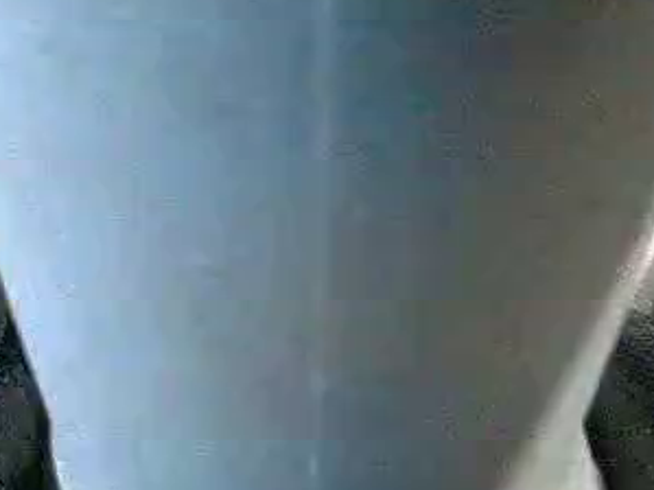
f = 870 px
> What's the camera depth reading for the spot at column 383, row 392 (inches)? No need to be exact.
2
> How far back from the lens is the spot at column 355, row 401 (inches)? No need to be exact.
2
> Depth to the spot at column 405, row 287, please. (Unit: inches) No need to be exact.
2
> I'm checking: the spot at column 388, row 254 further than 4.1 in from the camera?
no
> At what distance from the camera does the spot at column 361, row 386 appear (inches)? No need to be exact.
2
> Along the viewing direction, how far away is the spot at column 392, row 294 (inches)? No need to be exact.
2
